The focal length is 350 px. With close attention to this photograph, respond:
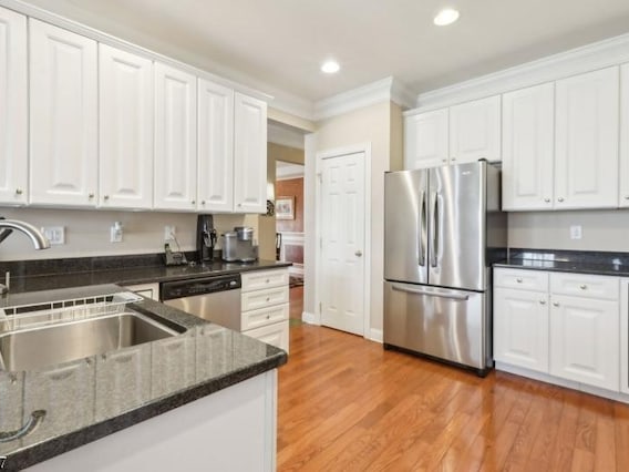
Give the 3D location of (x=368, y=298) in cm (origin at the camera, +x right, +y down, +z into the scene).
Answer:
(58, 68, 380)

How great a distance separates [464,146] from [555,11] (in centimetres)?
118

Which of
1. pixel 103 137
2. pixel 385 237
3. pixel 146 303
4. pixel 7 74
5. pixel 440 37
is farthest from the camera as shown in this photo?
pixel 385 237

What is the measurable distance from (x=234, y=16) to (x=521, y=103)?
247cm

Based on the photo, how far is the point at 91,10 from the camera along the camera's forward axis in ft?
7.68

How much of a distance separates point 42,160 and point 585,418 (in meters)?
3.69

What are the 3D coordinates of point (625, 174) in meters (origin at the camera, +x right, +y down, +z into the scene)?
(2.30, -0.45, 2.67)

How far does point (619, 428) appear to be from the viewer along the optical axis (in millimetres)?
2202

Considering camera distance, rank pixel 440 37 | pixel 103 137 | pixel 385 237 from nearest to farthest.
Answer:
pixel 103 137 < pixel 440 37 < pixel 385 237

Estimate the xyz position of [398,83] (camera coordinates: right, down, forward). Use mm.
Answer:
(848, -1553, 3591)

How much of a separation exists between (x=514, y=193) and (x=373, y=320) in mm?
1819

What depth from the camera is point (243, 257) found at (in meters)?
3.05

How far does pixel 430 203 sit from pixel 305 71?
5.64 feet

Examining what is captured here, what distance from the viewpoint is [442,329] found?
10.3 feet

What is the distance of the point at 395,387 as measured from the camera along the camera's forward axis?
269 cm

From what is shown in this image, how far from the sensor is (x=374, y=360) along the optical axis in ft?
10.6

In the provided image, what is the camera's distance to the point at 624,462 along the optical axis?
187 cm

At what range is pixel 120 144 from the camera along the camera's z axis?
226 centimetres

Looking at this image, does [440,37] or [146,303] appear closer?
[146,303]

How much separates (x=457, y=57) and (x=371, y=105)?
3.10 feet

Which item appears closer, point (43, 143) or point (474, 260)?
point (43, 143)

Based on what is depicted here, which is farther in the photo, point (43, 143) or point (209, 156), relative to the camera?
point (209, 156)

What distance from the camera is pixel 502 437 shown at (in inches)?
81.9
